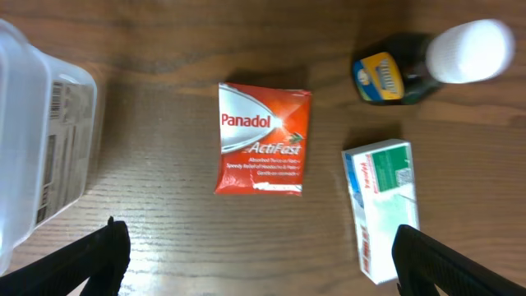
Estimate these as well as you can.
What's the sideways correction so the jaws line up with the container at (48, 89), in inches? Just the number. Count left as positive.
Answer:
4.6
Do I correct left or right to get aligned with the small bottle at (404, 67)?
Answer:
right
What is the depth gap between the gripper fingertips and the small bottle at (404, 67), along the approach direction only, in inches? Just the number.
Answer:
4.1
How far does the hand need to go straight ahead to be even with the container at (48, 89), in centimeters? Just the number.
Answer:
7.2
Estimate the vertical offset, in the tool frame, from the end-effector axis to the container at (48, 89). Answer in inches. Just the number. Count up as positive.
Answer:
1.6
